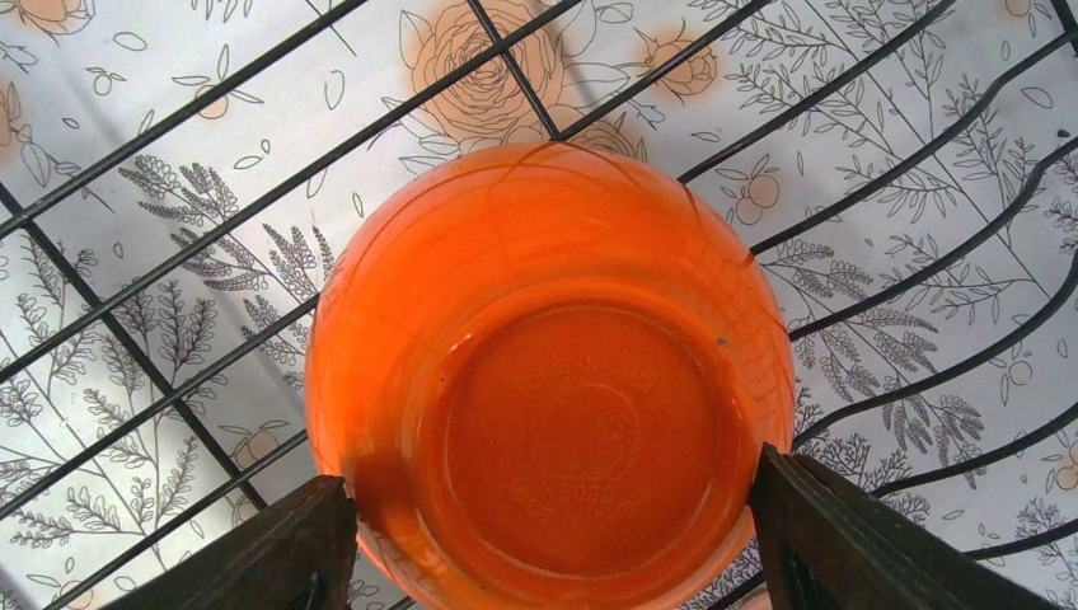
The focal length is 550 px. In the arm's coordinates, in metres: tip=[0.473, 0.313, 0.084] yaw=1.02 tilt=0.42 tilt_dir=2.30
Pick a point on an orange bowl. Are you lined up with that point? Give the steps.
Orange bowl: pixel (552, 367)
Where the gripper would land: (552, 503)
Error right in the image ≈ 0.000 m
Error up in the image ≈ 0.026 m
Image right, in the arm's axes = (cos(yaw), sin(yaw)) = (cos(1.02), sin(1.02)) = (0.523, 0.852)
Image up, in the arm's axes = (-sin(yaw), cos(yaw)) = (-0.852, 0.523)
Move = error right × image right + error up × image up = 0.000 × (0.523, 0.852) + 0.026 × (-0.852, 0.523) = (-0.022, 0.014) m
New position = tip + move = (0.473, 0.313) + (-0.022, 0.014) = (0.451, 0.327) m
Length of the move = √((-0.022)² + 0.014²) = 0.026 m
Lined up (within 0.02 m)? 0.026 ≥ 0.02, so no
